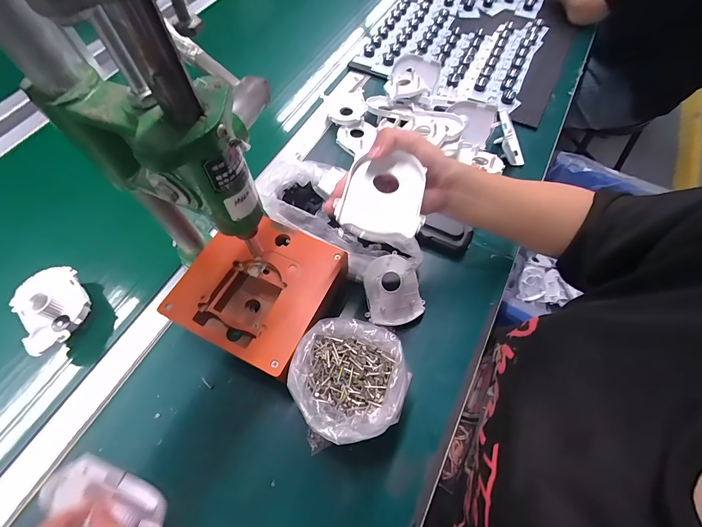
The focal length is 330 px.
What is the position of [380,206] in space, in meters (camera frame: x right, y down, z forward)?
(0.025, -0.049, 0.286)

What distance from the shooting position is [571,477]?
205 millimetres

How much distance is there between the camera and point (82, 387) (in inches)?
15.84

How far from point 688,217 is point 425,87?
398 mm

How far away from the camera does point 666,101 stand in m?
0.799

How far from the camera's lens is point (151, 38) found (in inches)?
5.99

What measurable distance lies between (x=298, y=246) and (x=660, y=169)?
1.799 meters

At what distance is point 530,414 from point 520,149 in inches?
16.71

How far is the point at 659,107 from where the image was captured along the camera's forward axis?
813 mm

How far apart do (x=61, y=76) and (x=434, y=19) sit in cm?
68.5

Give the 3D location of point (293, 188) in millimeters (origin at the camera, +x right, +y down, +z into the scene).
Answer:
(-85, -112, 496)

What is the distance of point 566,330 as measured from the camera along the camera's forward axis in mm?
257

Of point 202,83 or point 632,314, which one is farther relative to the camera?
point 632,314

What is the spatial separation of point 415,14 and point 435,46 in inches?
3.29

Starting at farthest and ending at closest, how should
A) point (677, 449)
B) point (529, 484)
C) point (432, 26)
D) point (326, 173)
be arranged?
point (432, 26), point (326, 173), point (529, 484), point (677, 449)

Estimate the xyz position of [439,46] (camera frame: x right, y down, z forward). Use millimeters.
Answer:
(172, -423, 647)

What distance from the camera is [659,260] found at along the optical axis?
24.7 cm

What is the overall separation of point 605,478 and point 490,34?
0.741 metres

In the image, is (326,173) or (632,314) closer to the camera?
(632,314)

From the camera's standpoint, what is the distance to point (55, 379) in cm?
40.4

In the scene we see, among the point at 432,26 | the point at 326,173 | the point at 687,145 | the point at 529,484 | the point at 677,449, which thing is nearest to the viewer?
the point at 677,449

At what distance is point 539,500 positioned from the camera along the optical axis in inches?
8.16
